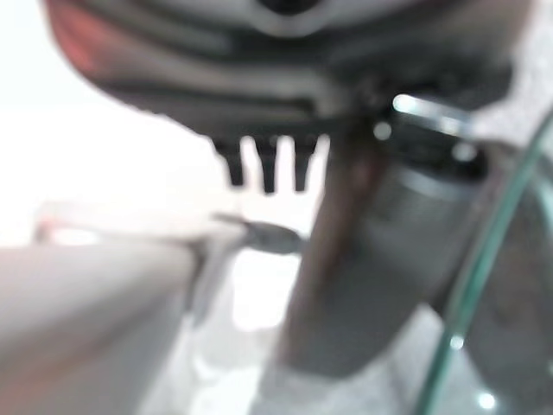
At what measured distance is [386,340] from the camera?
7.0 cm

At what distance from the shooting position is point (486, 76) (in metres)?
0.038

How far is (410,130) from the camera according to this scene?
0.045 meters

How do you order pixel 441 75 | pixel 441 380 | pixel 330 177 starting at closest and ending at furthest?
pixel 441 75 → pixel 330 177 → pixel 441 380

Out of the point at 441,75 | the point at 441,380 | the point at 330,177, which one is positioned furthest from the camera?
the point at 441,380

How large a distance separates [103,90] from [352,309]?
0.086 meters

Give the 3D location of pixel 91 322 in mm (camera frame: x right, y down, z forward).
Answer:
(-112, 60, 150)

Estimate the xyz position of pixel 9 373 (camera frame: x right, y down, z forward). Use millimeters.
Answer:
(-111, 62, 101)

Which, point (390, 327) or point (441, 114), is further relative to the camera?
point (390, 327)

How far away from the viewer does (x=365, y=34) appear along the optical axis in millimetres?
37

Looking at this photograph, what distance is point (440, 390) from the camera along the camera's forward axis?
13.8 cm

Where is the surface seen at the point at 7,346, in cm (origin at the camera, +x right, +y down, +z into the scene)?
(-11.9, 5.4, 10.8)

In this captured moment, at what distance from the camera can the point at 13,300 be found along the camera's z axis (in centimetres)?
13.0

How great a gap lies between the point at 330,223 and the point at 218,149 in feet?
0.297

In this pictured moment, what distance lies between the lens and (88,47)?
4.8 centimetres

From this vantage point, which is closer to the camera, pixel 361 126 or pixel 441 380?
pixel 361 126

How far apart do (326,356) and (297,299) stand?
0.019 meters

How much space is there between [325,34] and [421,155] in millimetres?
24

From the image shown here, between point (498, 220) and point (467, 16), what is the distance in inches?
5.96

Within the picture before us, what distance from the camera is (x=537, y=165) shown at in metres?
0.187

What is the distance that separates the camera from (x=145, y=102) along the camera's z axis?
0.066 m

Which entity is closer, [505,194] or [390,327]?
[390,327]

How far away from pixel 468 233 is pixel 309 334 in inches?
4.91
